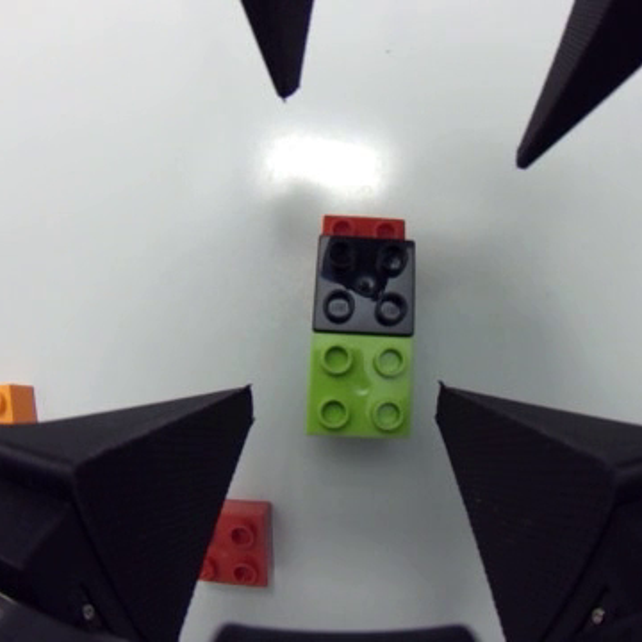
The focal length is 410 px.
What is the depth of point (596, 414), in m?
0.154
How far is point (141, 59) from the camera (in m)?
0.196
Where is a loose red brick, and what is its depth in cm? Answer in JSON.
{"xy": [236, 543], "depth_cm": 12.2}
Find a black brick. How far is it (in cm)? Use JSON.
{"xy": [361, 284], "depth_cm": 12.6}
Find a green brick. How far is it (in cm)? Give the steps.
Pixel: (361, 386)
Edges: (308, 383), (411, 388)
Apparent size = sqrt((411 - 308)^2 + (388 - 383)^2) = 103 px
Physical size ≈ 3.1 cm
Distance = focal length * physical size / apparent size = 410 * 3.1 / 103 = 12.3 cm
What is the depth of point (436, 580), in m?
0.137
